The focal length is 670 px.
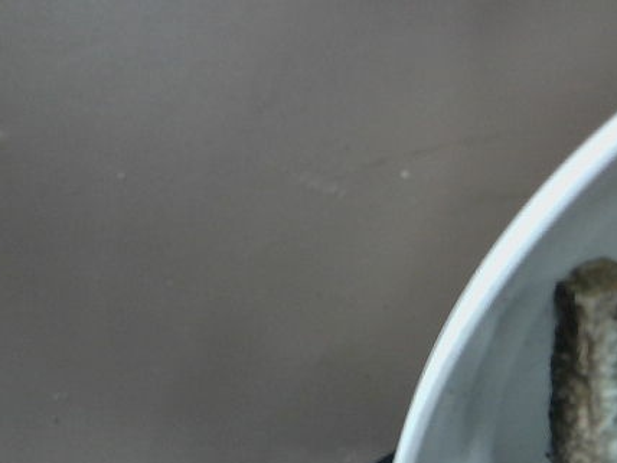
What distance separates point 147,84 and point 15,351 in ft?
0.200

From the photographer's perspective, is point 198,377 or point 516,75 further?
point 198,377

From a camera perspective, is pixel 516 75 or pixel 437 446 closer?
pixel 516 75

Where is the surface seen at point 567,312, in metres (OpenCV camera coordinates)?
(0.051, 0.016, 0.128)

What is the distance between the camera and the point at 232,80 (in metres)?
0.117

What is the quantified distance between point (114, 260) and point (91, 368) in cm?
2.5

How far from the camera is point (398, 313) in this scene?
0.136m

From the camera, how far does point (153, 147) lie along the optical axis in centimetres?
12.1

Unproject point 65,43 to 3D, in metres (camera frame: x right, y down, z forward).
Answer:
(-0.040, -0.031, 0.114)

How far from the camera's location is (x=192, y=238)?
0.422 feet

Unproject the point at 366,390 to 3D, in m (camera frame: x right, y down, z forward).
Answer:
(0.013, 0.034, 0.143)

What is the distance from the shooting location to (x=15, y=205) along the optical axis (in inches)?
4.92

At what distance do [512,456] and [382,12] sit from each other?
3.82 inches

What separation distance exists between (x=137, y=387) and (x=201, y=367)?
1.4 centimetres

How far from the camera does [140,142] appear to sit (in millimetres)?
121

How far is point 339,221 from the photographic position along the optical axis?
0.128 meters

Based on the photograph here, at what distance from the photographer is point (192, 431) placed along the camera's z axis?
14.6 cm

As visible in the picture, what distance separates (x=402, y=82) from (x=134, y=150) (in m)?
0.049

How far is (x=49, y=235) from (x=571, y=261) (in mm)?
101

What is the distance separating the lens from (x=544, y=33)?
115mm

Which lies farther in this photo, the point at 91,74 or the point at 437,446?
the point at 437,446
